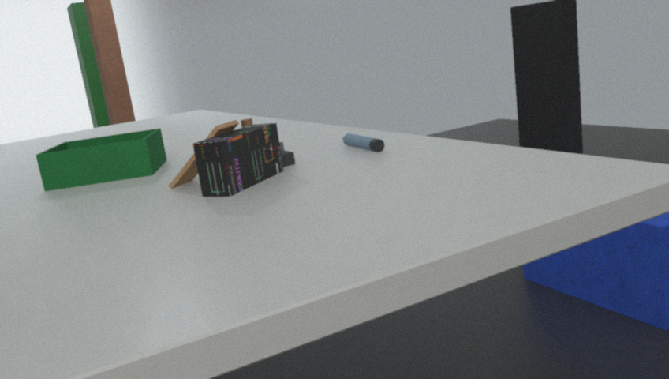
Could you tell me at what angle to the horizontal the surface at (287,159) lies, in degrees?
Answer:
around 90°
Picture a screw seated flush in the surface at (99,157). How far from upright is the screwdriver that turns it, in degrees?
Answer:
around 90°
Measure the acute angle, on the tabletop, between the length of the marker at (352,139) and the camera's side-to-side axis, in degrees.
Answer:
around 66°
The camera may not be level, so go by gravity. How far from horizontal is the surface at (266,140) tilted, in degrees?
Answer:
around 90°
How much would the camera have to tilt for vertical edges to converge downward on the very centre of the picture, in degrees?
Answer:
around 77°
